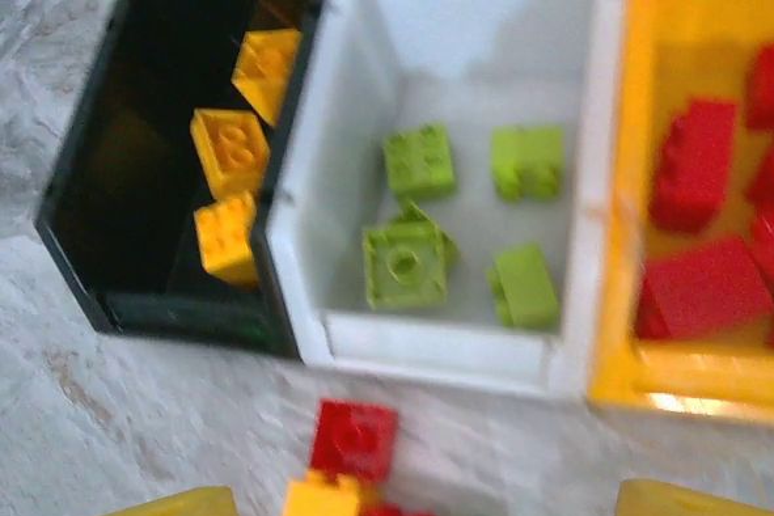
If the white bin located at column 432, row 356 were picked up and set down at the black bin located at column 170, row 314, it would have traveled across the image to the left.
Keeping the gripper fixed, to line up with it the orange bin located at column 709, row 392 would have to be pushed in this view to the left.
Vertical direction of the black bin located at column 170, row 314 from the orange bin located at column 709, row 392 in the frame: up
